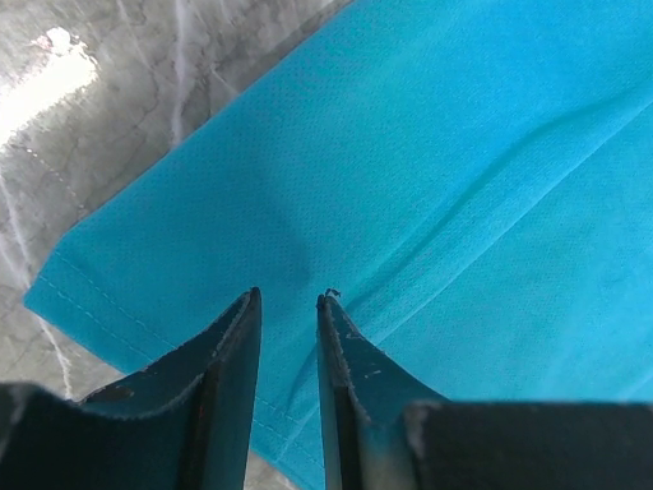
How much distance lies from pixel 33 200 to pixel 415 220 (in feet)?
0.390

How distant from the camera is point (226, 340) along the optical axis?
104 mm

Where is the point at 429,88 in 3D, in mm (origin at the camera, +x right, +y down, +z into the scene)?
(32, -49, 159)

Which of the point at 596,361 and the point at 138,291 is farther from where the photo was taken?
the point at 596,361

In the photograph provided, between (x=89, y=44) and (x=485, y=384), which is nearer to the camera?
(x=89, y=44)

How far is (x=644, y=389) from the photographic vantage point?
0.843 ft

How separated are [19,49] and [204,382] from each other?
0.325ft

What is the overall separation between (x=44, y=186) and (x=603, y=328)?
0.230 m

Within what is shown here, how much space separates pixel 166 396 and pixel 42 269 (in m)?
0.091

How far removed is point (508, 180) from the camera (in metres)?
0.181

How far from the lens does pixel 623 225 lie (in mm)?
208

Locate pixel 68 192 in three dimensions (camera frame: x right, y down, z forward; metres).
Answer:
(-0.073, -0.015, 0.137)

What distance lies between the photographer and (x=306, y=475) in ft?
0.665

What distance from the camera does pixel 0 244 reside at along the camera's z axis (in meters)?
0.136

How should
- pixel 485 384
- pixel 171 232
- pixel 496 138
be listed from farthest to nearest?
pixel 485 384 → pixel 496 138 → pixel 171 232

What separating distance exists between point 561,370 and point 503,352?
3.8cm

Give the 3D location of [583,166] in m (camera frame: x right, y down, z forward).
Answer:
(0.096, -0.029, 0.189)

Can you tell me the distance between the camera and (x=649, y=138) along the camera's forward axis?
194mm

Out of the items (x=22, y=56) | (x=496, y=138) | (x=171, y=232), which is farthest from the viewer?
(x=496, y=138)

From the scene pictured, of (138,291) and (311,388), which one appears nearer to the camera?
(138,291)

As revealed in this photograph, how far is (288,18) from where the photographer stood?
0.458ft

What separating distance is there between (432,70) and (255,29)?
56 mm

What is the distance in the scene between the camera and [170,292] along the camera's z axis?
0.154 m
